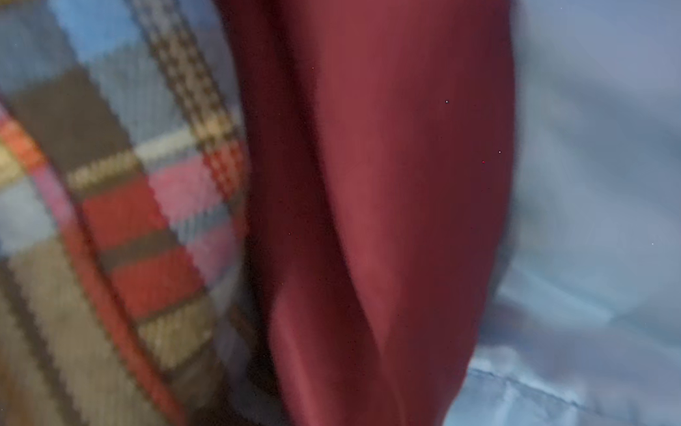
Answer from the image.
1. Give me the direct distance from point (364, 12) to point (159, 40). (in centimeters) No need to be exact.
3
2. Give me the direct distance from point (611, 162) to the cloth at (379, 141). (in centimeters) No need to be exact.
5
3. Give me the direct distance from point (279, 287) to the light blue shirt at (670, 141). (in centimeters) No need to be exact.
7
